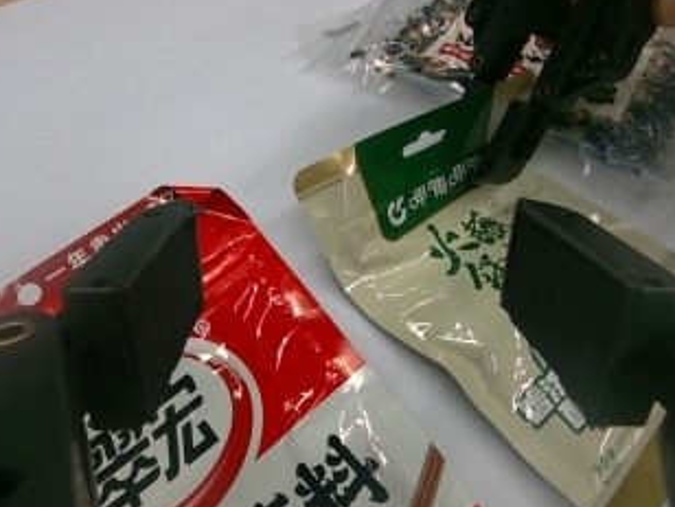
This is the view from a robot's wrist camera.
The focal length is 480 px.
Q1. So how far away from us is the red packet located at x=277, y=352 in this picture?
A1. About 0.175 meters.

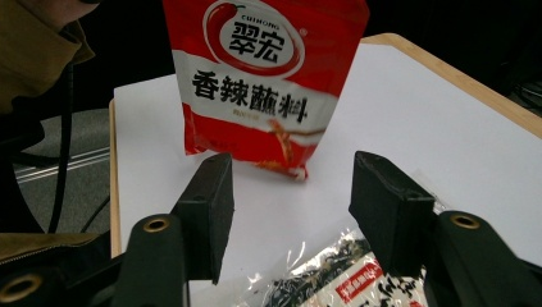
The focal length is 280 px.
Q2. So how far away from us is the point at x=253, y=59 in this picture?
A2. About 0.231 meters.

